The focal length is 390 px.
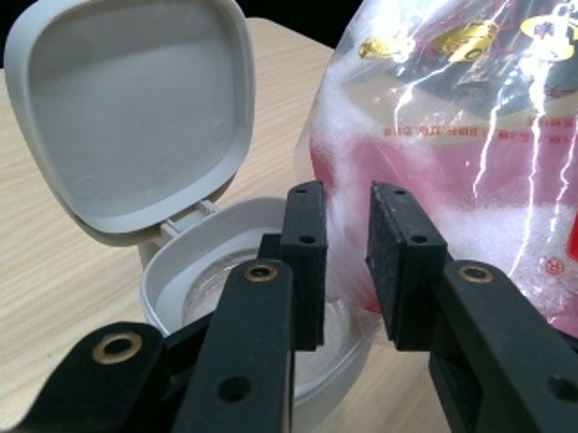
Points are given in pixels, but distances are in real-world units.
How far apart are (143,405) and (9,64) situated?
8.7 cm

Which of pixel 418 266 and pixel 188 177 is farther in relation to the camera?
pixel 188 177

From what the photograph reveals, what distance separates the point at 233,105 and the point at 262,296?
106mm

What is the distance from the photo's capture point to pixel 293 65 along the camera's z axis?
506 mm

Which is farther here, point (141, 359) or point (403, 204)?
point (403, 204)

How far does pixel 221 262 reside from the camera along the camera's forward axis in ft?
0.535

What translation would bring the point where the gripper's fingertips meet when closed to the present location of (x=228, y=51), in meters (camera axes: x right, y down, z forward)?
(-0.041, -0.061, 0.031)

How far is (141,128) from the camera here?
0.132m

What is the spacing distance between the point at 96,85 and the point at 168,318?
0.076 m

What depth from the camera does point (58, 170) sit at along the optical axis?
4.61 inches

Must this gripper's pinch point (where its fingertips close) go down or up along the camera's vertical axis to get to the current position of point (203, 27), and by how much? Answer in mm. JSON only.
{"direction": "up", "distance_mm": 64}

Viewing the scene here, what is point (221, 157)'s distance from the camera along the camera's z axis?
0.164 m

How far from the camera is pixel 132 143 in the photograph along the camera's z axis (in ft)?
0.432

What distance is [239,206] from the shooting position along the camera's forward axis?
15.9 centimetres

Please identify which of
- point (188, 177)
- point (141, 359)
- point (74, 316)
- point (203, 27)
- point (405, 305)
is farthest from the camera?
point (74, 316)

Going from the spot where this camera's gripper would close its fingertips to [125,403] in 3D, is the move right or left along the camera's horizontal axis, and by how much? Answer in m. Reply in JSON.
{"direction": "left", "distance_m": 0.040}

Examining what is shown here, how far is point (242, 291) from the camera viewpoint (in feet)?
0.232

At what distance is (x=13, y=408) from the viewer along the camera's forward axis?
19.7cm

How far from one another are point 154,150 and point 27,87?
0.147 ft

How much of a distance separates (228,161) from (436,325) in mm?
112

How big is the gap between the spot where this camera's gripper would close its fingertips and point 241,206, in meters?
0.062

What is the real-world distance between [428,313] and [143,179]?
0.105m

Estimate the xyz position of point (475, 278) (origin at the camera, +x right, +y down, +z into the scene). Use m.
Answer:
(0.036, 0.012, 0.072)

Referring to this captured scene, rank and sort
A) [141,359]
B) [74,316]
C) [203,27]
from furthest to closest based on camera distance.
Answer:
[74,316] → [203,27] → [141,359]

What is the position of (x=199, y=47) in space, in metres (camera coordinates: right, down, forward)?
(-0.030, -0.056, 0.133)

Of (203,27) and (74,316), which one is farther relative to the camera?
(74,316)

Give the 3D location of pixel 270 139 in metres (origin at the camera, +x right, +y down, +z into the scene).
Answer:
(-0.017, -0.074, 0.379)
